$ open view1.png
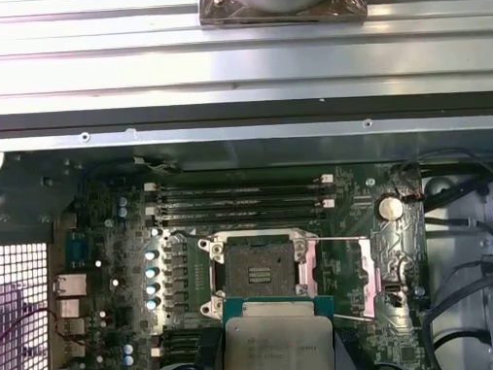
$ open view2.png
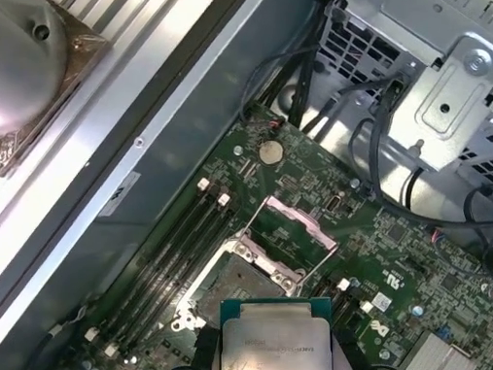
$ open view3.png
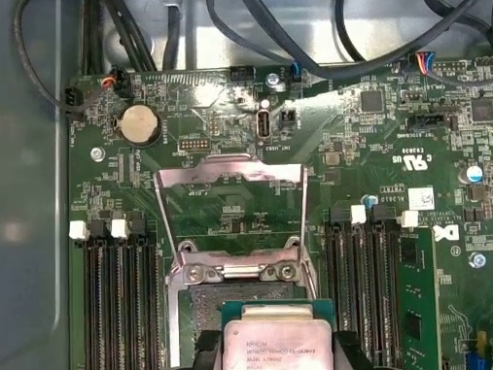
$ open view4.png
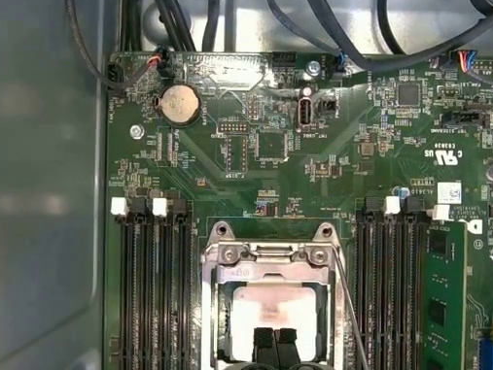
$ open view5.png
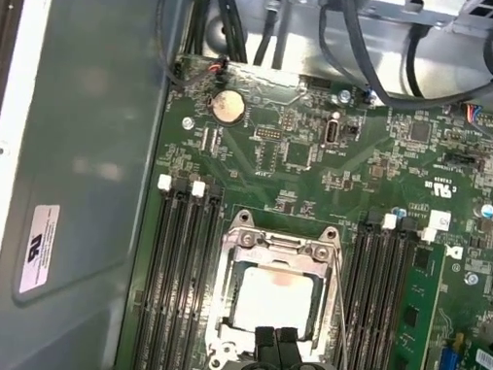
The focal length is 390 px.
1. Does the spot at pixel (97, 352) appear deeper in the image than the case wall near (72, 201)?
Yep
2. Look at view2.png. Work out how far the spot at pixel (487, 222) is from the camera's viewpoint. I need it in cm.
~29.3 cm
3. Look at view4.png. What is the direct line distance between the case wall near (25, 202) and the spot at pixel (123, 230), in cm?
~6.7 cm
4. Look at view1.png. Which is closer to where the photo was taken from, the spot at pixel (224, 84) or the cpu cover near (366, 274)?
The cpu cover near (366, 274)
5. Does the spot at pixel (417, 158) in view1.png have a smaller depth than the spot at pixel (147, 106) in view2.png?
Nope
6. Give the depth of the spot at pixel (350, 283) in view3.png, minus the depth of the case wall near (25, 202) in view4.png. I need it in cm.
5.2 cm
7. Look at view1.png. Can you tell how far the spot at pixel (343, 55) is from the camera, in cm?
~36.8 cm
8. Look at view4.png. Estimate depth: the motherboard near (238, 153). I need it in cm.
~20.8 cm
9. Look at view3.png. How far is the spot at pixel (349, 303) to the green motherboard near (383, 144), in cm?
~8.4 cm
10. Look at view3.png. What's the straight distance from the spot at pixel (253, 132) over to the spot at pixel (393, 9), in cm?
~11.1 cm
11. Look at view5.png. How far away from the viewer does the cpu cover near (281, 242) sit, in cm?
~23.5 cm
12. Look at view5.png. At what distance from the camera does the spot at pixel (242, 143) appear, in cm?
~24.6 cm
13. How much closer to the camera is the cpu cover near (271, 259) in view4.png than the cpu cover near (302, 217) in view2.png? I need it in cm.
11.7 cm
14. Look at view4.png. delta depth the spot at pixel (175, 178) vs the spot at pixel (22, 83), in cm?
~7.0 cm
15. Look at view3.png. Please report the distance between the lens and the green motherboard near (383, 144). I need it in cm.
~20.1 cm
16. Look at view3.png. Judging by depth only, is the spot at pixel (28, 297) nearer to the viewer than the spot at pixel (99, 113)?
Yep
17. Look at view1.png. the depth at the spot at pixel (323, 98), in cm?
~18.7 cm
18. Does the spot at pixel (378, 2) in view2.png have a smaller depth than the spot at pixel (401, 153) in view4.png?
Nope
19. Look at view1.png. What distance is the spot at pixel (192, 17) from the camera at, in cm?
~37.9 cm
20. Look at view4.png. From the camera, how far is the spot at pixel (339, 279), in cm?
~20.1 cm
